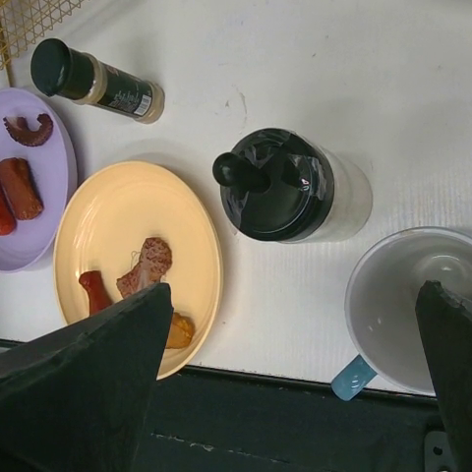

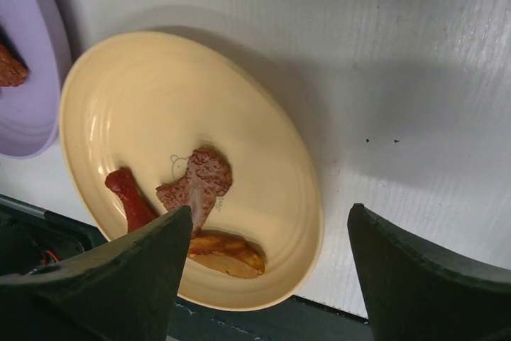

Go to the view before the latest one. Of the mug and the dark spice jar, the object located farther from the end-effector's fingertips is the dark spice jar.
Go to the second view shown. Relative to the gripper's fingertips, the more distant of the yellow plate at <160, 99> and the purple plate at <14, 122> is the purple plate.
